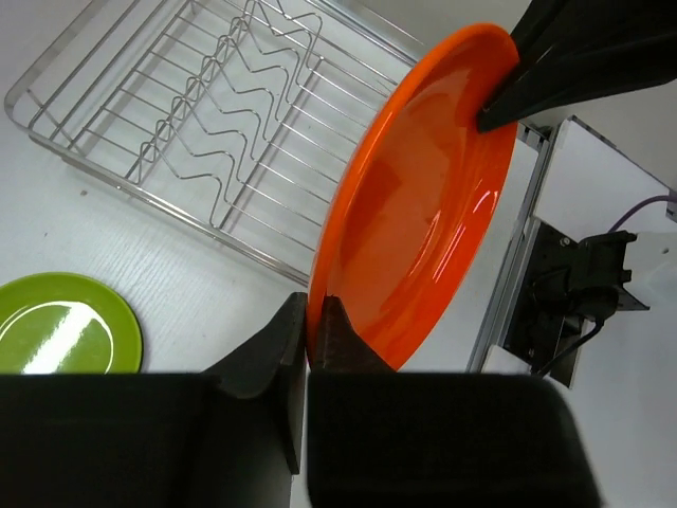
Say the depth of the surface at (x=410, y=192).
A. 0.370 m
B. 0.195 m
B. 0.195 m
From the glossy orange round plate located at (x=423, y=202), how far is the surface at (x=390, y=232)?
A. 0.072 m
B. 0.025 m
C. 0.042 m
B. 0.025 m
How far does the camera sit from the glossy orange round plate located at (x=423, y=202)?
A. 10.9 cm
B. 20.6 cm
B. 20.6 cm
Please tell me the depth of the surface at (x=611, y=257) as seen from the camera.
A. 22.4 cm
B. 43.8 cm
B. 43.8 cm
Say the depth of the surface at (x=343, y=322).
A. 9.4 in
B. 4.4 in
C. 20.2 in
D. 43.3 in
B. 4.4 in
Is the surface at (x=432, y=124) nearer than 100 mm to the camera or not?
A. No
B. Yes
A. No
